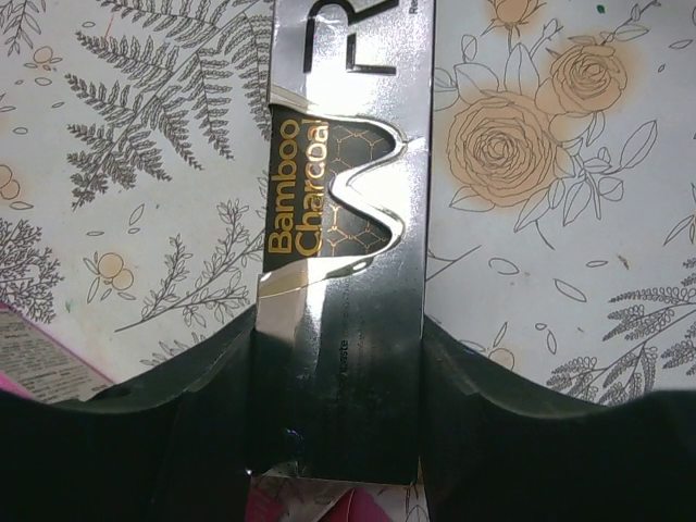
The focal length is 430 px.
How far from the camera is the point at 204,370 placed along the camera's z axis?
0.295ft

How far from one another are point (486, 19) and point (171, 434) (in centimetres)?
17.1

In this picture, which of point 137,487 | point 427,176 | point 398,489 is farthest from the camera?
point 398,489

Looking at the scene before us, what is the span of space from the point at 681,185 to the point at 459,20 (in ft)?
0.328

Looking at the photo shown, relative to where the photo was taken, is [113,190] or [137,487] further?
[113,190]

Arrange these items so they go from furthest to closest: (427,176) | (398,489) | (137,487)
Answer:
(398,489), (427,176), (137,487)

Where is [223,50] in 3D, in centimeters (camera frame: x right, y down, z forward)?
(-4.5, -8.3, 16.5)

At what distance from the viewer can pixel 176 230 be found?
16.2cm

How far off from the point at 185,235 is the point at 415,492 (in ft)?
0.412

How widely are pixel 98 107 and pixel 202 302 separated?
0.089 meters

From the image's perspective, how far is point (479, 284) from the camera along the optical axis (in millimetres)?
152

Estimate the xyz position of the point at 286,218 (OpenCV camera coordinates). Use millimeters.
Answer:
(-15, -13, 121)

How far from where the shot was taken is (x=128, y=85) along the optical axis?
0.167 m

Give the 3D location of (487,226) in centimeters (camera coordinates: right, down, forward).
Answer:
(5.3, -1.4, 15.4)

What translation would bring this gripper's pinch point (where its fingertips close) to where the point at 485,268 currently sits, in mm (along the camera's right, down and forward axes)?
(54, -17, 3)

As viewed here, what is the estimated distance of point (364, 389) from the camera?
0.373 feet

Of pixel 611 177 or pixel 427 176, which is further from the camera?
pixel 611 177

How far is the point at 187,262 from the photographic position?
0.160 metres

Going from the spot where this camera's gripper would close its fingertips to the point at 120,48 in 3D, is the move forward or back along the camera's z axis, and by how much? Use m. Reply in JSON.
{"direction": "forward", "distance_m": 0.019}

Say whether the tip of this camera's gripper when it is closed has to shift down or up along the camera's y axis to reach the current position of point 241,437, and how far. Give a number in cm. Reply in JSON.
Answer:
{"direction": "down", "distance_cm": 2.8}

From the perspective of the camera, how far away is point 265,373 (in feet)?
0.385

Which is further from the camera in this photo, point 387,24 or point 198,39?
point 198,39

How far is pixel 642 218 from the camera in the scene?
0.150 metres

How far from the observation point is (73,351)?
0.161 m

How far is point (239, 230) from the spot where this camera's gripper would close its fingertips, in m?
0.049

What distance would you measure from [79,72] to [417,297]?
160mm

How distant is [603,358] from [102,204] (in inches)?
7.61
